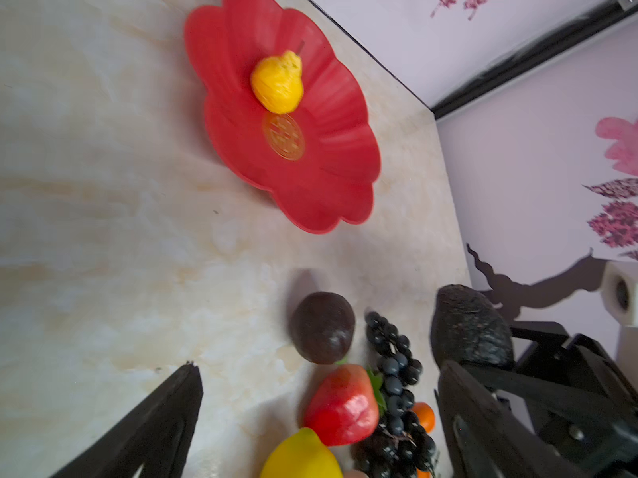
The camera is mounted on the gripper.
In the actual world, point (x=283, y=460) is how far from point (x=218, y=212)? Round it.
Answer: 19 centimeters
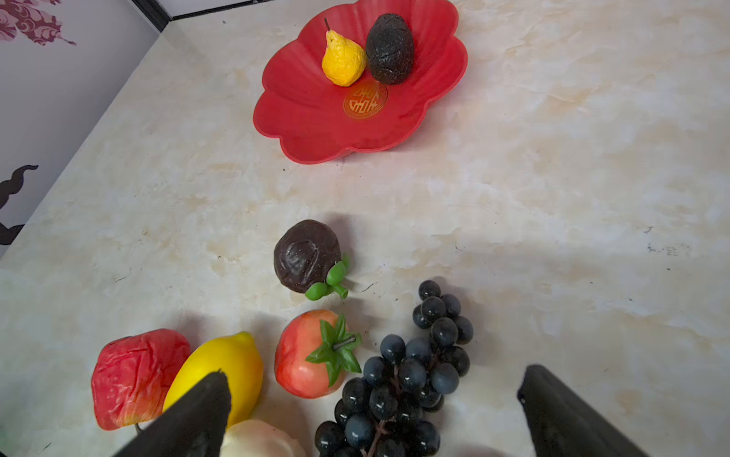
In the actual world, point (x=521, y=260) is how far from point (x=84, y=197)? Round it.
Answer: 63 centimeters
